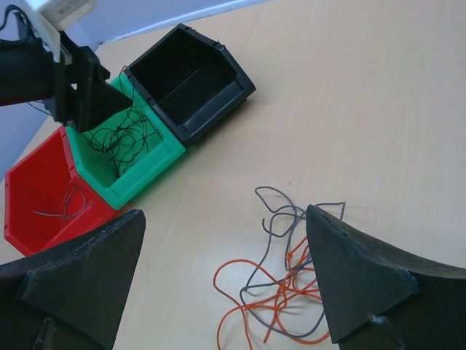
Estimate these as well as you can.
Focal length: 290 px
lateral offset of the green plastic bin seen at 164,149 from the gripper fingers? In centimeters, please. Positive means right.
-8.3
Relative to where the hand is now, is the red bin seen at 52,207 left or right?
left
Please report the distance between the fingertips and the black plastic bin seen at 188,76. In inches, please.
15.9
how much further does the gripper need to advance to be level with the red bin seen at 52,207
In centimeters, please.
17.8
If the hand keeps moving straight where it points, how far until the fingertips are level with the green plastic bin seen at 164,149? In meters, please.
0.182
